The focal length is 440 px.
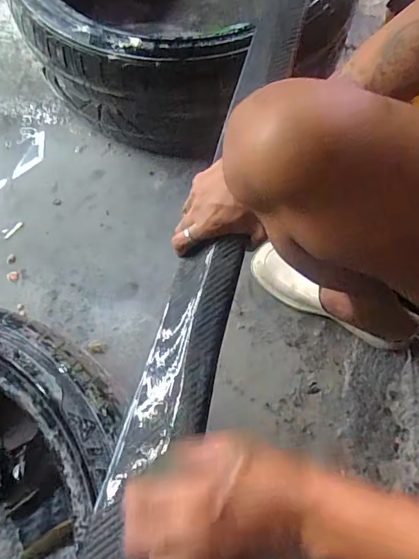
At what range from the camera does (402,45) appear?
0.367 m

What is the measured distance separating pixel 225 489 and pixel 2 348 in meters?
0.299

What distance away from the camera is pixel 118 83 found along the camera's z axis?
0.649 metres

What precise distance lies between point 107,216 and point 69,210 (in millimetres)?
79

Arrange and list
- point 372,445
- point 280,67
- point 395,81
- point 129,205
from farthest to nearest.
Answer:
point 129,205 > point 372,445 > point 280,67 > point 395,81

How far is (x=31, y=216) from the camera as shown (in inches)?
32.10

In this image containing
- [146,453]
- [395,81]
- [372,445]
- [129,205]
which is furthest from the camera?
[129,205]

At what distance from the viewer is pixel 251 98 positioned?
0.323 meters

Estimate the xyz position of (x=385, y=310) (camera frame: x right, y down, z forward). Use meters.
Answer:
(0.235, 0.039, 0.599)

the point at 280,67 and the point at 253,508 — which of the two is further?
the point at 280,67

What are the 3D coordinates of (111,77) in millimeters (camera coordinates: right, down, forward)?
(-151, -311, 644)

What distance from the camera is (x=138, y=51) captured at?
60.3 centimetres

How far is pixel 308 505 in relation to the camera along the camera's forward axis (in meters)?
0.338

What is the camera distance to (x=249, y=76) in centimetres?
54.3

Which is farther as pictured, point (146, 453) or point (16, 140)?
point (16, 140)

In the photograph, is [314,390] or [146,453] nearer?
[146,453]

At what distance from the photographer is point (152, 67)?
61.2cm

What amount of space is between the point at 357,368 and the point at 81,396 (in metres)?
0.432

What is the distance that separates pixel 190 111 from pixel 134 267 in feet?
0.934

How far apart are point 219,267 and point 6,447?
0.467 metres

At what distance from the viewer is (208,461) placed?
372 millimetres

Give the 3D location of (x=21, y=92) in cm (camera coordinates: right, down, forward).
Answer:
(-41.2, -40.9, 91.9)

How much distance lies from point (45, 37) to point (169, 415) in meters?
0.591
